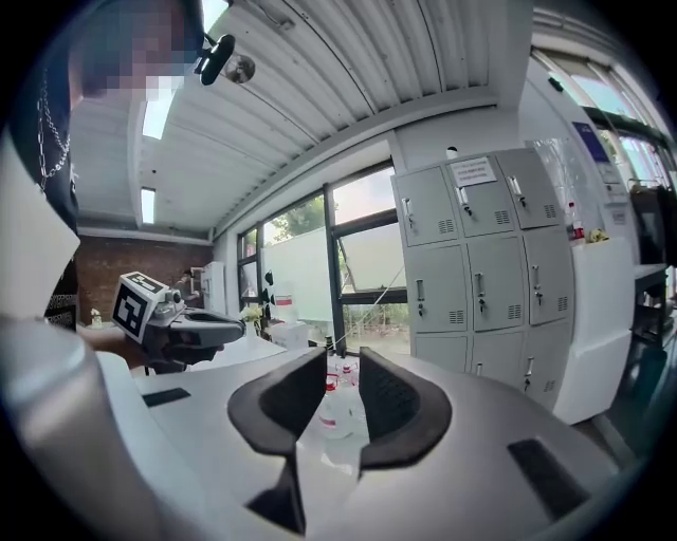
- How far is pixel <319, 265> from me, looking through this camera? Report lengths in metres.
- 2.10 metres.
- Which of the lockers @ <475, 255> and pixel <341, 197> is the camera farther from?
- Pixel <341, 197>.
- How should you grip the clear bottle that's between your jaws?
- Gently and upright, without squeezing hard.
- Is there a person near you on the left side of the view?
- Yes, there is.
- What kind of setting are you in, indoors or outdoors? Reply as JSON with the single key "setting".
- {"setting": "indoors"}
